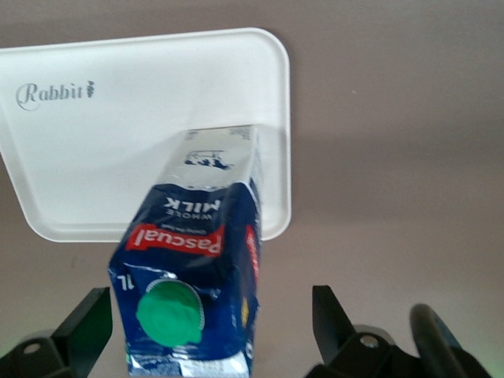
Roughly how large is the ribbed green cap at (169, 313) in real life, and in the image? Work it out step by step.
Real size ≈ 3.2 cm
Opposite edges: (163, 281), (175, 346)
Size in pixels = sqrt((175 - 163)^2 + (346 - 281)^2) = 66 px
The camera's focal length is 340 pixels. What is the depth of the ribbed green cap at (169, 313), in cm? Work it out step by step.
Depth = focal length * real size / size in pixels = 340 * 3.2 / 66 = 16.5 cm
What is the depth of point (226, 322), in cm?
16.9
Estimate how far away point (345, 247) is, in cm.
38.9
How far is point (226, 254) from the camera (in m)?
0.177
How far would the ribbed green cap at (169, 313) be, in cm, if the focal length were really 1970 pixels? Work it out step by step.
Depth = focal length * real size / size in pixels = 1970 * 3.2 / 66 = 95.5 cm
